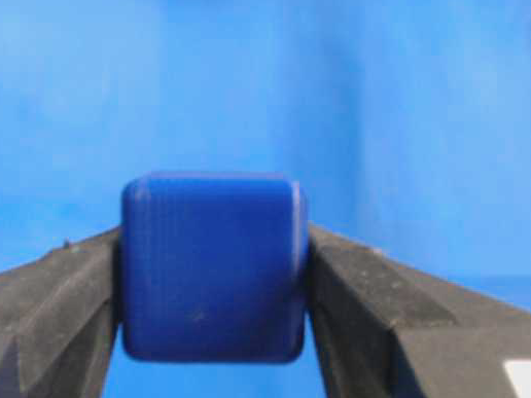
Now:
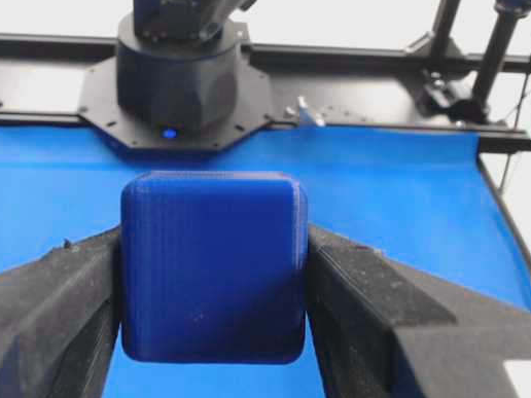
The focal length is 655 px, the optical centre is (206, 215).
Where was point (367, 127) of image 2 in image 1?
out of view
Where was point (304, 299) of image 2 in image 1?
on the gripper
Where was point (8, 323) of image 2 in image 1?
on the gripper
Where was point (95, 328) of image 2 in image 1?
on the gripper
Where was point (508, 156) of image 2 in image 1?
out of view
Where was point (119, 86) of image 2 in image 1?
out of view
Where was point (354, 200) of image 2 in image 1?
[386, 19]
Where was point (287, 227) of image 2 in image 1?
moved
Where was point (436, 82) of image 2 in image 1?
out of view
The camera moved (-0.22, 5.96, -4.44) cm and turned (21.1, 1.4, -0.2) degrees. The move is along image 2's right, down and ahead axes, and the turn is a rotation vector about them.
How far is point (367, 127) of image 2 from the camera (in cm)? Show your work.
Match in image 1: out of view, so can't triangulate
Depth by eye ≈ 68.8 cm
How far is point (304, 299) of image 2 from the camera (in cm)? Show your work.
Match in image 1: it moves with the camera, so can't triangulate
Depth by eye ≈ 14.6 cm
